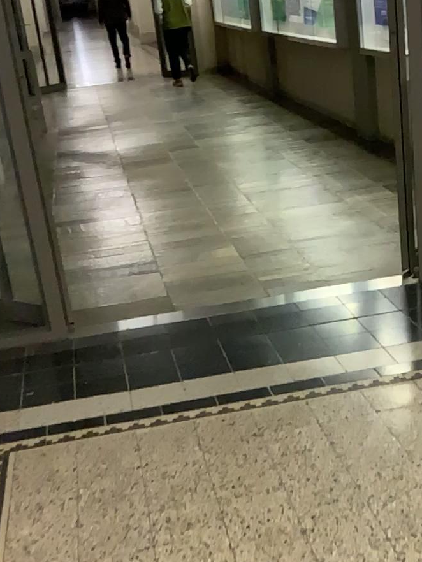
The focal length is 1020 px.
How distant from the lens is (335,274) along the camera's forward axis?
497cm

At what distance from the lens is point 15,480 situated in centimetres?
327

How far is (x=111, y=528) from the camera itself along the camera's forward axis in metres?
2.87

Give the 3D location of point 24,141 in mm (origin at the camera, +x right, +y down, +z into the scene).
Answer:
(-761, -568, 4343)

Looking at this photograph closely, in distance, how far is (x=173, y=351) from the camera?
424cm

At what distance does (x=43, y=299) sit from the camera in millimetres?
4599

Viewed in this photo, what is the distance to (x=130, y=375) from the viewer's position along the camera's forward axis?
407 centimetres

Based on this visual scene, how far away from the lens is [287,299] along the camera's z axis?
15.5ft

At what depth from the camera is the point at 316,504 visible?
2.83m

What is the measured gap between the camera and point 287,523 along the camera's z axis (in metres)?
2.75
